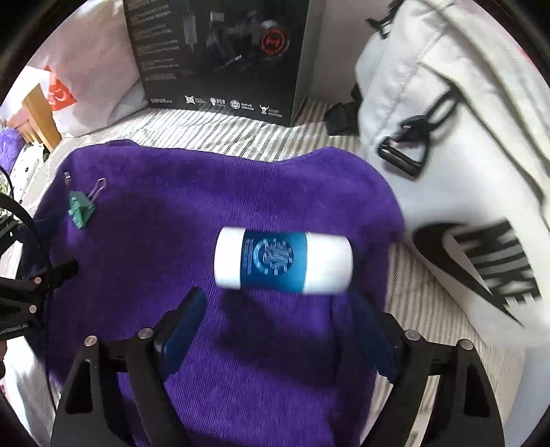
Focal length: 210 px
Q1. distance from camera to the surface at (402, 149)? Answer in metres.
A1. 0.105 metres

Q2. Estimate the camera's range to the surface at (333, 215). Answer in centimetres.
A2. 13.8 centimetres

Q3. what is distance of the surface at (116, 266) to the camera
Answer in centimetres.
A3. 13.1 centimetres

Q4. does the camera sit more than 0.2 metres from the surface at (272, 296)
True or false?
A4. False

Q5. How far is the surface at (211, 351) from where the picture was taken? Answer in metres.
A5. 0.115 metres

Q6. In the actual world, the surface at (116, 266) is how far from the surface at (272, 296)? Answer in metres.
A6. 0.126 metres

